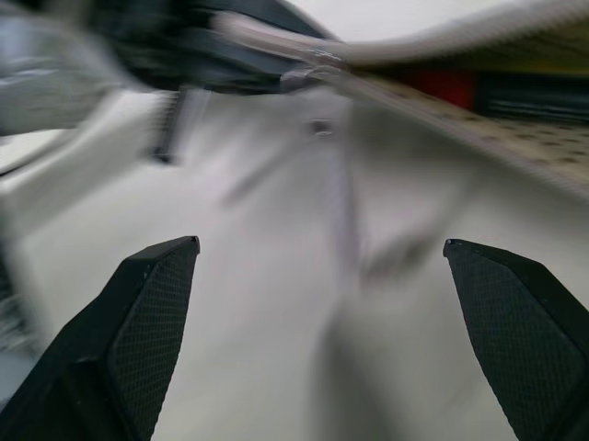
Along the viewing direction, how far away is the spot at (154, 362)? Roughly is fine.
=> 0.07 m
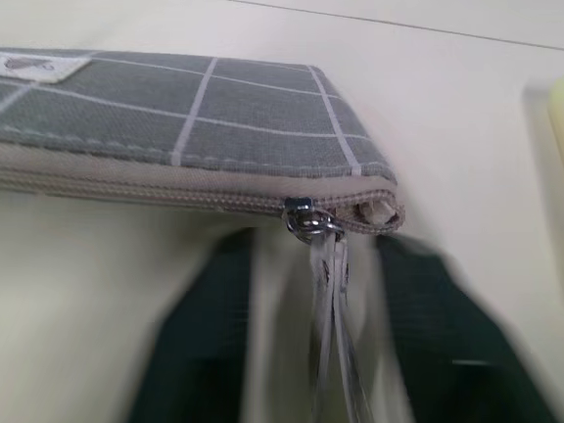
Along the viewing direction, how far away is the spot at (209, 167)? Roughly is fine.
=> 0.08 m
